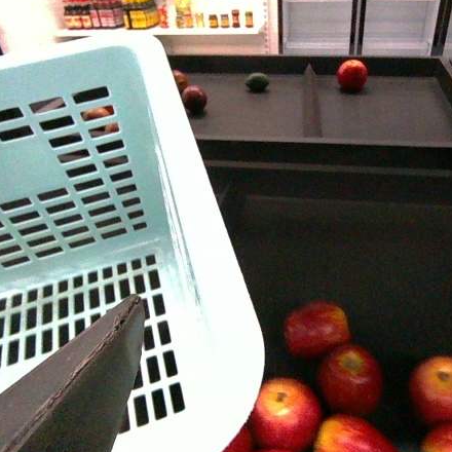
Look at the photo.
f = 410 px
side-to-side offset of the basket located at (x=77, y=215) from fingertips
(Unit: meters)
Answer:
Left by 0.189m
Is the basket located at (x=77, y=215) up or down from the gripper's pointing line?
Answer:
Down
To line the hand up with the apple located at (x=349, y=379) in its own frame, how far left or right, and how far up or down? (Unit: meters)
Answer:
Right by 0.073m and down by 0.321m
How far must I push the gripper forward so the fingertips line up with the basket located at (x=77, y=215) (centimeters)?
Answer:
24.3cm
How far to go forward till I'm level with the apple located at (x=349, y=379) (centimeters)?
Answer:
23.7cm
